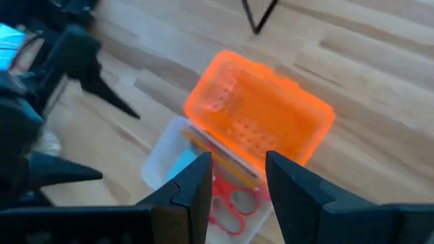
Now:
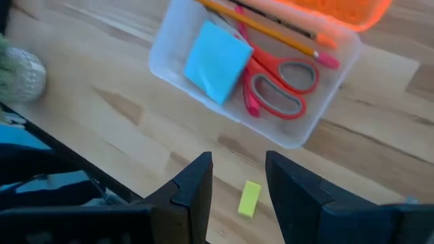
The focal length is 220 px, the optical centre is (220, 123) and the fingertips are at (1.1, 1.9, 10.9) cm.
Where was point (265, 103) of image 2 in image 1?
[218, 220]
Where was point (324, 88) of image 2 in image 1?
[260, 212]
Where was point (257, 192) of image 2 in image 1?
out of view
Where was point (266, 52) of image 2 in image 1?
[224, 180]
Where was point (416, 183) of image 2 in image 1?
out of view
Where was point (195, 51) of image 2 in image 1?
[176, 167]
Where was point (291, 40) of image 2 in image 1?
[241, 175]
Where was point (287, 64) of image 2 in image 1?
[237, 192]
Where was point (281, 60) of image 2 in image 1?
[233, 188]
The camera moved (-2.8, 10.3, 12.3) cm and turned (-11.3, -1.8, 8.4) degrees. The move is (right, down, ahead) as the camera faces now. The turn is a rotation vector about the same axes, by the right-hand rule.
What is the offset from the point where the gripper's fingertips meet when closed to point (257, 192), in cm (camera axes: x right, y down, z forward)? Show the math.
In image 1: out of view, so can't triangulate
Estimated depth ≈ 28.2 cm
Right of the camera ≈ 4.7 cm
Down from the camera ≈ 9.0 cm
From the fingertips = (right, down, depth) - fingertips = (4.7, 9.0, 28.2) - (1.1, 1.9, 10.9) = (3.6, 7.1, 17.3) cm
Between the fingers? no
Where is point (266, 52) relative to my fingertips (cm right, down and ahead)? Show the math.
In image 1: (224, 180)
Lens distortion: small
With the camera's turn undone = (224, 180) rotated by (11.3, 1.8, -8.4) degrees = (236, 134)
Disparity in y = 134 - 52 = 82 px
Pixels from centre = 134 - 123 = 11 px
Depth = (focal length × move down - pixels from centre × move ahead) / disparity = (220 × 10.3 - 11 × 12.3) / 82 = (2266 - 135.3) / 82 = 2130.7 / 82 = 26.0 cm
Right of the camera = (x - centre x) × depth / focal length = (266 - 220) × 26.0 / 220 = 5.4 cm
Down from the camera = (y - centre y) × depth / focal length = (52 - 123) × 26.0 / 220 = -8.4 cm
From the fingertips = (right, down, depth) - fingertips = (5.4, -8.4, 26.0) - (1.1, 1.9, 10.9) = (4.3, -10.3, 15.1) cm
Between the fingers? no
